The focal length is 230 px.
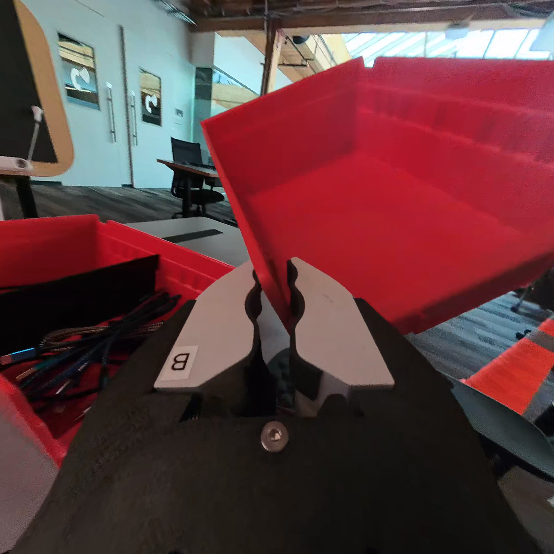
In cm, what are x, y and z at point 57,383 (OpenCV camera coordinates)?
(-18.8, 9.1, 19.9)

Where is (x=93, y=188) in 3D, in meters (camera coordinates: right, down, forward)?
(-3.105, -1.500, 3.930)

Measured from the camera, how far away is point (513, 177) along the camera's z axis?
0.580 ft

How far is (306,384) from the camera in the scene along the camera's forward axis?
7.6cm

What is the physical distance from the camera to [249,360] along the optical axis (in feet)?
0.253

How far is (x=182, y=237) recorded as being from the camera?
662 mm

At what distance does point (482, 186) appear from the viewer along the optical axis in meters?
0.198

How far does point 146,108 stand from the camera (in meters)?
4.306

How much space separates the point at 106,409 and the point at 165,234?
0.665 meters

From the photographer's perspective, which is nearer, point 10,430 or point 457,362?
point 10,430

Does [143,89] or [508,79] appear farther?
[143,89]

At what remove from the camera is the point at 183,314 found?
9.5 cm

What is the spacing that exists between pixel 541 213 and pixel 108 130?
17.836 ft

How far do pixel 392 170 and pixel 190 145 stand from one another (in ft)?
10.891

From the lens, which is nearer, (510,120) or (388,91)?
(510,120)

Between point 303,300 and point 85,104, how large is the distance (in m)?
5.300

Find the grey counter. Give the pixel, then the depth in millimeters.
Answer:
(207, 239), 680 millimeters

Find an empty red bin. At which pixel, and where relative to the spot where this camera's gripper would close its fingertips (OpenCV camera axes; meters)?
(389,209), offset (0.117, -0.064, 0.082)

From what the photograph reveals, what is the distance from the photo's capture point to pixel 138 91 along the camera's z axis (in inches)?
161.67
